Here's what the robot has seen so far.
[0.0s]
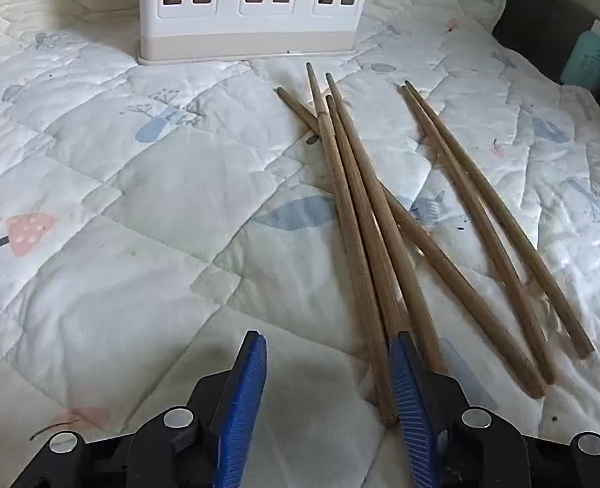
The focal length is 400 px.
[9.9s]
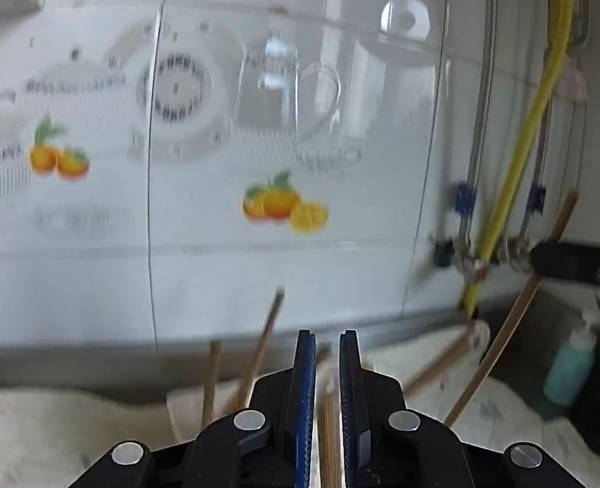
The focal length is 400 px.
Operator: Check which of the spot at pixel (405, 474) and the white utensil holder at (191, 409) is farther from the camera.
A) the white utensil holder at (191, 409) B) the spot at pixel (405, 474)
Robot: A) the white utensil holder at (191, 409)
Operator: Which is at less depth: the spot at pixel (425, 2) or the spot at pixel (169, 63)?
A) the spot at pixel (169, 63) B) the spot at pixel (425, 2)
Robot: A) the spot at pixel (169, 63)
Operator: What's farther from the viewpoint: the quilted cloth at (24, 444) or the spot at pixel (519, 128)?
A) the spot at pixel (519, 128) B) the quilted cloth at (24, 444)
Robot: A) the spot at pixel (519, 128)
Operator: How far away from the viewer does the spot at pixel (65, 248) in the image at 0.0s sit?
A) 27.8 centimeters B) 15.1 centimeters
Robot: B) 15.1 centimeters
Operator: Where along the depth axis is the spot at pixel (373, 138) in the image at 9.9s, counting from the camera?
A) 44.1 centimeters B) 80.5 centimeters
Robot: A) 44.1 centimeters
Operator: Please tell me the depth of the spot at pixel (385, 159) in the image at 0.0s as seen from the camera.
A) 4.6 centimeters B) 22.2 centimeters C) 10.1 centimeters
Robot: B) 22.2 centimeters
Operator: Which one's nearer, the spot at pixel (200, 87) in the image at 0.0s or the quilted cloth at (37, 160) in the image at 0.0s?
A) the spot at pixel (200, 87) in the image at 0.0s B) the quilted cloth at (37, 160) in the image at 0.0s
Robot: B) the quilted cloth at (37, 160) in the image at 0.0s
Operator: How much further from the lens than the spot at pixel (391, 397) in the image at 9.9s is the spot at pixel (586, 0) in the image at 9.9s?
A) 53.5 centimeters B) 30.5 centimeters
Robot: B) 30.5 centimeters
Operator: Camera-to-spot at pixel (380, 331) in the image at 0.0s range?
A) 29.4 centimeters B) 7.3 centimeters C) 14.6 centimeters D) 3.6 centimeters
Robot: C) 14.6 centimeters
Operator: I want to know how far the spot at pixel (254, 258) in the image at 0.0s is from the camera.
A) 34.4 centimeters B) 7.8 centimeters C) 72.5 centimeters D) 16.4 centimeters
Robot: D) 16.4 centimeters
